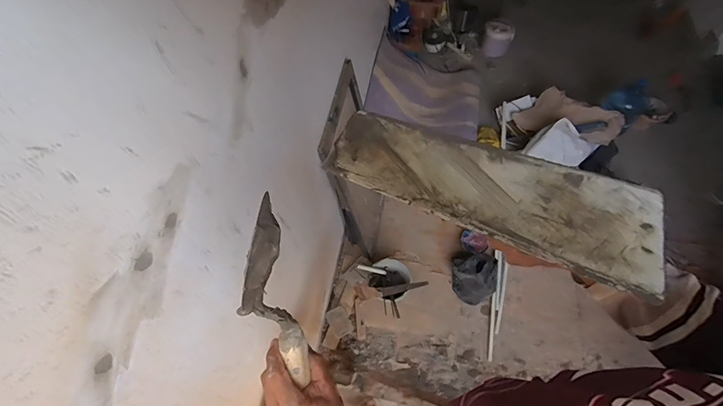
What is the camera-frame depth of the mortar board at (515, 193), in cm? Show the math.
Edges: (326, 157), (663, 258)
Real size across the line of sight ≈ 32.4 cm
Apparent size = √((663 - 326)² + (258 - 157)²) = 352 px
Focal length ≈ 390 px
Distance from the camera = focal length × real size / apparent size = 390 × 32.4 / 352 = 35.9 cm
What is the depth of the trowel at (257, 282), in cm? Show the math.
Edges: (262, 198), (307, 385)
Real size across the line of sight ≈ 20.6 cm
Apparent size = √((307 - 262)² + (385 - 198)²) = 192 px
Distance from the camera = focal length × real size / apparent size = 390 × 20.6 / 192 = 41.8 cm
